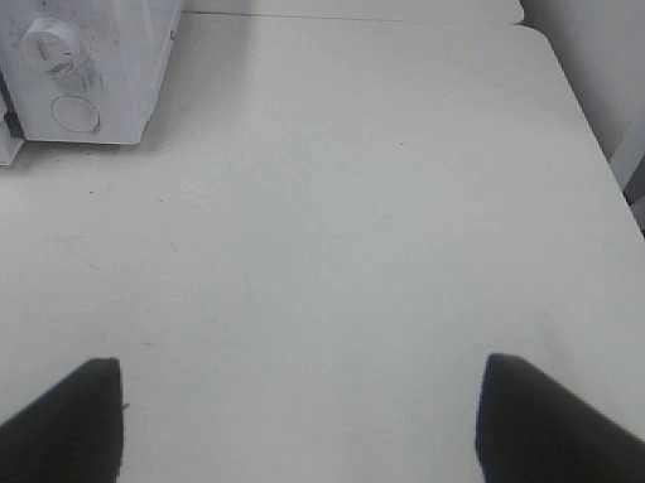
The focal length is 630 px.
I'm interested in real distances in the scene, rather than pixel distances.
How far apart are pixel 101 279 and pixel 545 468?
1.251 ft

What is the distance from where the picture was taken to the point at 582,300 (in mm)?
440

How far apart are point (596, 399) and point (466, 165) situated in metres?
0.219

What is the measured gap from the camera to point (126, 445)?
1.146ft

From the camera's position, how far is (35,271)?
0.431 m

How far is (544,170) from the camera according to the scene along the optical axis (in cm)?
53.5

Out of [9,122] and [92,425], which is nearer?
[92,425]

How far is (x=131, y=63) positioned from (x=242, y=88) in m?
0.140

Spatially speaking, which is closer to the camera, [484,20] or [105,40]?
[105,40]

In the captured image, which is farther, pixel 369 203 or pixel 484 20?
pixel 484 20

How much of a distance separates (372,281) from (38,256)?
0.236m

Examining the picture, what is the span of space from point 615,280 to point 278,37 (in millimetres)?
406

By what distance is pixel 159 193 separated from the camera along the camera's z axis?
1.615 ft

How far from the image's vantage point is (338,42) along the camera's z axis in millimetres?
658

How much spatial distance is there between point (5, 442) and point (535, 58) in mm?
660

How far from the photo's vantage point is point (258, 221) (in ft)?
1.560

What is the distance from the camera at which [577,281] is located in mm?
452

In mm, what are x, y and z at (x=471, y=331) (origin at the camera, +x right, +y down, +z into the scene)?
(97, 58, 415)

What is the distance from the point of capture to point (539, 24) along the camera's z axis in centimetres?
75.7

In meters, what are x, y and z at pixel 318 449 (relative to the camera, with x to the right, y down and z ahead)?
(-0.002, 0.116, 0.352)

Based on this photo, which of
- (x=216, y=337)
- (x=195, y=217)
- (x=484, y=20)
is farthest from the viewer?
(x=484, y=20)

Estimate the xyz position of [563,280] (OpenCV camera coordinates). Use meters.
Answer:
(0.169, 0.027, 0.452)

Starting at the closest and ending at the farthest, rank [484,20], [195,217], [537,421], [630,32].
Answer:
[537,421]
[195,217]
[630,32]
[484,20]
